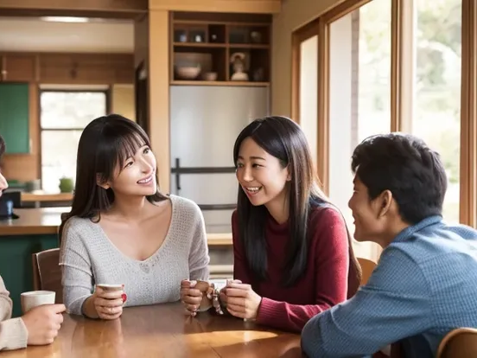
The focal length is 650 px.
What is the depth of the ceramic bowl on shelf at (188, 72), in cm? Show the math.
Edges: (175, 71), (200, 72)
True size ≈ 21.4 cm
Size in the image = √((200 − 175)² + (72 − 71)²) = 25 px
Depth = focal length × true size ÷ size in the image = 650 × 21.4 ÷ 25 = 556.4 cm
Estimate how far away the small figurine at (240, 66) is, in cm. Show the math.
Edges: (238, 52), (239, 80)
True size ≈ 25.3 cm
Size in the image = √((239 − 238)² + (80 − 52)²) = 28 px
Depth = focal length × true size ÷ size in the image = 650 × 25.3 ÷ 28 = 587.3 cm
